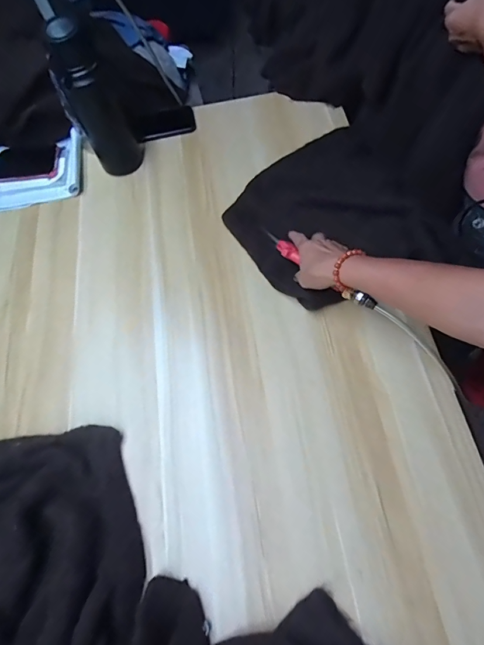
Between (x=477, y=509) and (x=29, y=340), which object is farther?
(x=29, y=340)

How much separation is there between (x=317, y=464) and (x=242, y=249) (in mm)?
361

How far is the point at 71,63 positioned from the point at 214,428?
582 millimetres

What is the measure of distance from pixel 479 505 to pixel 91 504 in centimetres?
48.4

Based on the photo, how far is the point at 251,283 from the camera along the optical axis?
2.048 feet

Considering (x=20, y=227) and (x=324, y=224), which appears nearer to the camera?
(x=324, y=224)

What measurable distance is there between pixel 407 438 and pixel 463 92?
551 mm

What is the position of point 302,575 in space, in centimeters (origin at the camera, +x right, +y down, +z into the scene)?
(7.1, 29.9, 44.6)

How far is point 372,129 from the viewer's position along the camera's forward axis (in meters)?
0.76

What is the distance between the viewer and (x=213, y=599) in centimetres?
44.3

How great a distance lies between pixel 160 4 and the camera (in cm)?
177.1

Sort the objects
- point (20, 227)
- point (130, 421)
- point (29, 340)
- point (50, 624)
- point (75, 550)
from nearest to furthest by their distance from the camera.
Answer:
point (50, 624)
point (75, 550)
point (130, 421)
point (29, 340)
point (20, 227)

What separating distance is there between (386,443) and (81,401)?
43.4cm

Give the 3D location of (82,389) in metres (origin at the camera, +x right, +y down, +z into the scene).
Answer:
(-0.238, 0.100, 0.563)

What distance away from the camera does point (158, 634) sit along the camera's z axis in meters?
0.40

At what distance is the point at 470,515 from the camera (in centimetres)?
46.0

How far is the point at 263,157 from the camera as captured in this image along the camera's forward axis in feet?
2.37

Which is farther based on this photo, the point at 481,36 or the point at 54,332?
the point at 54,332

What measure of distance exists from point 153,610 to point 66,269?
0.55 meters

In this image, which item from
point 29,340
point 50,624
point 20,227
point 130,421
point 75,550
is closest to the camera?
point 50,624

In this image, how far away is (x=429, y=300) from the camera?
1.277 ft

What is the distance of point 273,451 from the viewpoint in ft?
1.69

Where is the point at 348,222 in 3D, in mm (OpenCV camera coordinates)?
(177, -167, 629)
